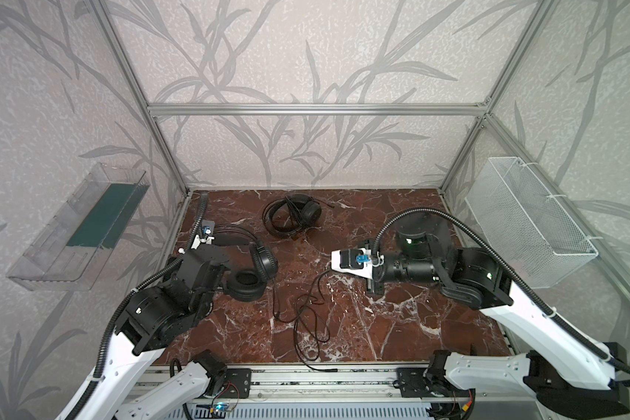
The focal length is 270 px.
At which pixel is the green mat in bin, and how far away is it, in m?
(102, 227), 0.631 m
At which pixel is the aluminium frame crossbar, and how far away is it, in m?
(452, 110), 0.958 m
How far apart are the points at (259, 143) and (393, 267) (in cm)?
80.6
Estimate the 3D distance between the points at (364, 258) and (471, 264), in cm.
15.6
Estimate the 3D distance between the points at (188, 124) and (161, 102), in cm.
11.2
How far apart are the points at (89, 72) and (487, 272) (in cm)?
101.3
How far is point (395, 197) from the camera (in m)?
1.21
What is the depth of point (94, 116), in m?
0.75
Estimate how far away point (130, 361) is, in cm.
37.5
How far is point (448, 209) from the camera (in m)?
1.22
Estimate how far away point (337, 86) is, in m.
0.93
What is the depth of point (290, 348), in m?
0.82
